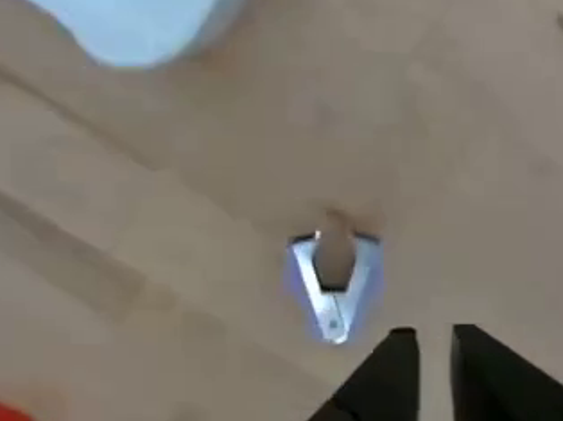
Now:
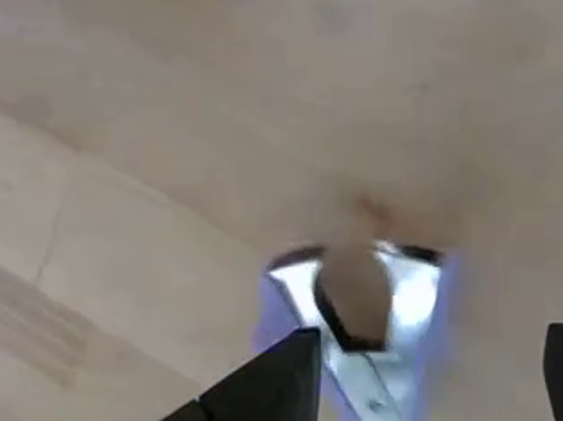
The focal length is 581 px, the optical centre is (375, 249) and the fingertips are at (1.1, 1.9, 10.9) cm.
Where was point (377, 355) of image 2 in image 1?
[339, 295]
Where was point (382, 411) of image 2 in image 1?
[336, 327]
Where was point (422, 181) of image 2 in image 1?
[366, 200]
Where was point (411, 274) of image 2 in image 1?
[361, 249]
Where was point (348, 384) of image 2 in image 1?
[320, 311]
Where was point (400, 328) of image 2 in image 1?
[355, 280]
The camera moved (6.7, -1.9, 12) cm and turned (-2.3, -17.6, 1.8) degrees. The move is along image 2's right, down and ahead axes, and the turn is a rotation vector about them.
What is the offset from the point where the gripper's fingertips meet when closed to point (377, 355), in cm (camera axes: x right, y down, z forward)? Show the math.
In image 1: (339, 295)
Lens distortion: small
With the camera's turn undone = (339, 295) rotated by (2.3, 17.6, -1.8) degrees = (521, 271)
Parallax in x = 521 − 377 = 144 px
Pixels from centre = 521 − 375 = 146 px
Depth = (focal length × move right − pixels from centre × move ahead) / parallax = (581 × 6.7 − 146 × 12) / 144 = (3892.7 − 1752) / 144 = 2140.7 / 144 = 14.9 cm
Right of the camera = (x − centre x) × depth / focal length = (377 − 375) × 14.9 / 581 = 0.1 cm
Down from the camera = (y − centre y) × depth / focal length = (355 − 249) × 14.9 / 581 = 2.7 cm
From the fingertips = (right, down, depth) − fingertips = (0.1, 2.7, 14.9) − (1.1, 1.9, 10.9) = (-1.0, 0.8, 4.0) cm
Would closing now pinch that exact spot? no
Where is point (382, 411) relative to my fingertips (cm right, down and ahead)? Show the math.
In image 1: (336, 327)
Lens distortion: small
With the camera's turn undone = (336, 327) rotated by (2.3, 17.6, -1.8) degrees = (519, 303)
Parallax in x = 519 − 382 = 137 px
Pixels from centre = 519 − 375 = 144 px
Depth = (focal length × move right − pixels from centre × move ahead) / parallax = (581 × 6.7 − 144 × 12) / 137 = (3892.7 − 1728) / 137 = 2164.7 / 137 = 15.8 cm
Right of the camera = (x − centre x) × depth / focal length = (382 − 375) × 15.8 / 581 = 0.2 cm
Down from the camera = (y − centre y) × depth / focal length = (411 − 249) × 15.8 / 581 = 4.4 cm
From the fingertips = (right, down, depth) − fingertips = (0.2, 4.4, 15.8) − (1.1, 1.9, 10.9) = (-0.9, 2.5, 4.9) cm
Would closing now pinch that exact spot? no
